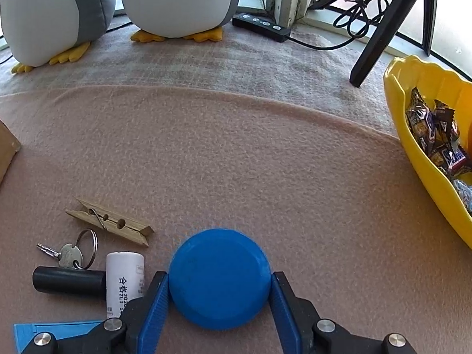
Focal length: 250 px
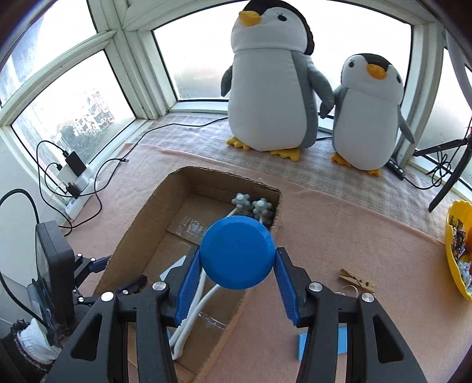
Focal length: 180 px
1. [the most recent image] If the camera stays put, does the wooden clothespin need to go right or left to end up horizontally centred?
left
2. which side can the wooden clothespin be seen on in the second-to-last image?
left
